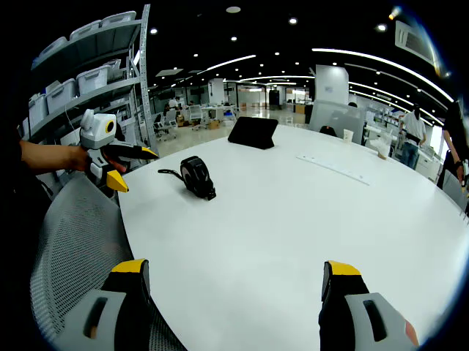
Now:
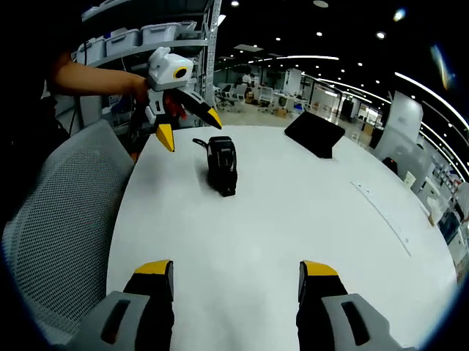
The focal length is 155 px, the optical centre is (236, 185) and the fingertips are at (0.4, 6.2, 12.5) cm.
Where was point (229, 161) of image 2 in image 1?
[204, 172]
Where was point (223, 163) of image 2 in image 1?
[200, 175]
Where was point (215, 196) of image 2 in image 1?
[201, 203]
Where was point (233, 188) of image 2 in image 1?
[213, 191]
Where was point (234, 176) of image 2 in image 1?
[210, 183]
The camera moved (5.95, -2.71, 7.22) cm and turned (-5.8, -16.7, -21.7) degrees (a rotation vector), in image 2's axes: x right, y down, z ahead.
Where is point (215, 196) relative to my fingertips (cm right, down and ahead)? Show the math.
In image 1: (201, 203)
Lens distortion: small
Without the rotation = (201, 203) rotated by (5.8, 16.7, 21.7) degrees = (245, 182)
Parallax in x = 245 - 215 = 30 px
Pixels from centre = 245 - 236 = 9 px
Depth = (focal length * move right - pixels from centre * move ahead) / parallax = (155 * 5.95 - 9 * 7.22) / 30 = (922.25 - 64.98) / 30 = 857.27 / 30 = 28.6 cm
Right of the camera = (x - centre x) * depth / focal length = (215 - 236) * 28.6 / 155 = -3.9 cm
Down from the camera = (y - centre y) * depth / focal length = (196 - 185) * 28.6 / 155 = 2.0 cm
Offset = (right, down, depth) - fingertips = (-3.9, 2.0, 28.6) - (0.4, 6.2, 12.5) = (-4.3, -4.2, 16.1) cm
Is that point where the fingertips would close? no
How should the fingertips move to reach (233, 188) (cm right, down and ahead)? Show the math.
In image 1: (213, 191)
Lens distortion: small
Without the rotation = (213, 191) rotated by (5.8, 16.7, 21.7) degrees = (260, 175)
Parallax in x = 260 - 233 = 27 px
Pixels from centre = 260 - 236 = 24 px
Depth = (focal length * move right - pixels from centre * move ahead) / parallax = (155 * 5.95 - 24 * 7.22) / 27 = (922.25 - 173.28) / 27 = 748.97 / 27 = 27.7 cm
Right of the camera = (x - centre x) * depth / focal length = (233 - 236) * 27.7 / 155 = -0.5 cm
Down from the camera = (y - centre y) * depth / focal length = (188 - 185) * 27.7 / 155 = 0.5 cm
Offset = (right, down, depth) - fingertips = (-0.5, 0.5, 27.7) - (0.4, 6.2, 12.5) = (-0.9, -5.7, 15.2) cm
Is that point where the fingertips would close? no
